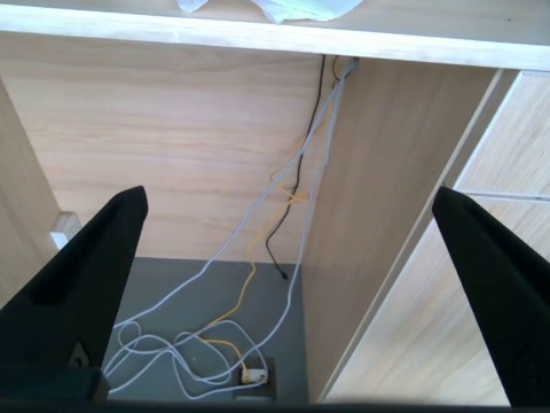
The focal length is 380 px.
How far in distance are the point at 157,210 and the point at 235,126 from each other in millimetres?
378

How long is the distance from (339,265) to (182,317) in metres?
0.570

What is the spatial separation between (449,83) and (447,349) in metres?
0.441

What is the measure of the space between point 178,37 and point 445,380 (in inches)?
29.74

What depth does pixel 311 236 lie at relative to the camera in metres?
1.086

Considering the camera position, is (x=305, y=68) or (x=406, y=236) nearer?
(x=406, y=236)

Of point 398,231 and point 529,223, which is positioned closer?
point 529,223

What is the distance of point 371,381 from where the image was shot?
28.94 inches

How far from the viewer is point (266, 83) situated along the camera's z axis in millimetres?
817

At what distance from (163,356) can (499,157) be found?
98.0cm

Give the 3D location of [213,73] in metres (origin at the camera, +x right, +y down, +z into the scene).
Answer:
(-0.128, -0.278, 0.804)

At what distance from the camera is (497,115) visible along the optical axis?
30.2 cm

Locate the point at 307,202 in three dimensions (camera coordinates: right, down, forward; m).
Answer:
(0.091, -0.010, 1.047)

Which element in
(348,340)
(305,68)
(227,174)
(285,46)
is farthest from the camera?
(227,174)

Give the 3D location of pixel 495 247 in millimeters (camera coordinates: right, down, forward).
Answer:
(56, 10, 98)

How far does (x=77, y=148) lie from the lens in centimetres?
94.0

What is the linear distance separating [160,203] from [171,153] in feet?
0.608

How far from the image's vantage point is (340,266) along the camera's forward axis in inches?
29.58

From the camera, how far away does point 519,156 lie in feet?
1.087

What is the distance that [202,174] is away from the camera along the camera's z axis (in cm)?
99.6

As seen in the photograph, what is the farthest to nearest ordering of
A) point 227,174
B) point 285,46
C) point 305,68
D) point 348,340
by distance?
point 227,174 > point 305,68 > point 348,340 > point 285,46

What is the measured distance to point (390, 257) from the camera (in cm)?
50.2

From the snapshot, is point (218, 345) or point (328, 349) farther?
point (218, 345)
